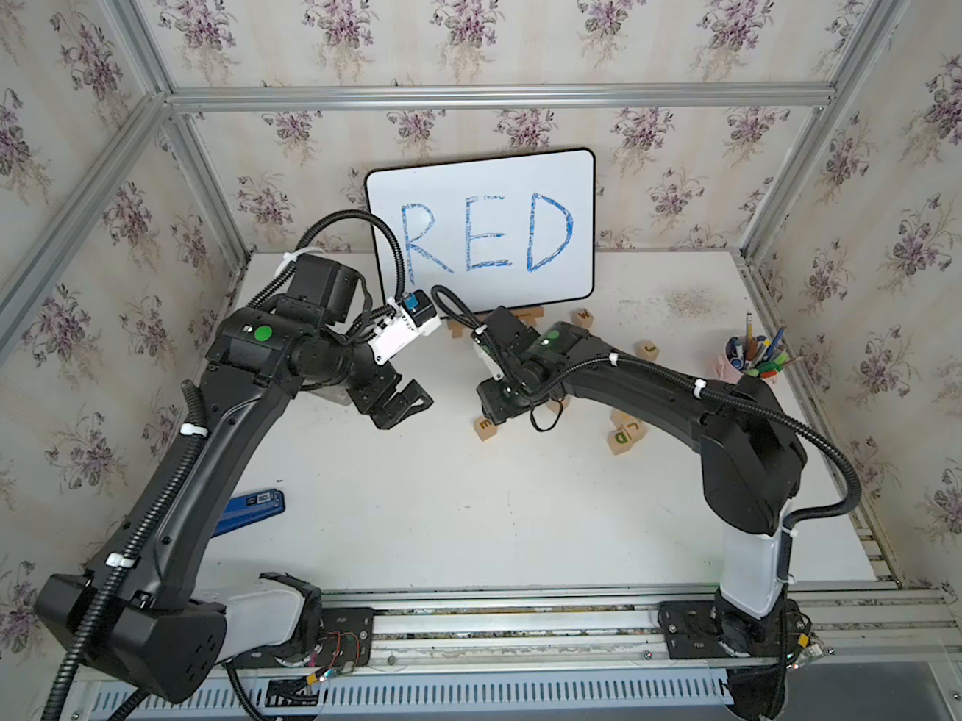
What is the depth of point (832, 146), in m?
1.018
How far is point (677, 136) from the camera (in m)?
1.062
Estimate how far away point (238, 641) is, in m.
0.525
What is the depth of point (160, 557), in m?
0.386
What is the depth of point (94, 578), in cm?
37.7
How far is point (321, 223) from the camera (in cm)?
56.4
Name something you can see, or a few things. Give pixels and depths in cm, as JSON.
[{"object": "coloured pens in cup", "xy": [754, 356], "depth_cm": 92.8}]
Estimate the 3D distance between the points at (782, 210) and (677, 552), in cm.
75.6
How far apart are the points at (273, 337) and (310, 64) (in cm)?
65.7
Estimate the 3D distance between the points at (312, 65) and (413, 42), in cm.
18.2
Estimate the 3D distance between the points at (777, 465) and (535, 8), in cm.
76.7
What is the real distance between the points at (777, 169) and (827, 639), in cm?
84.4
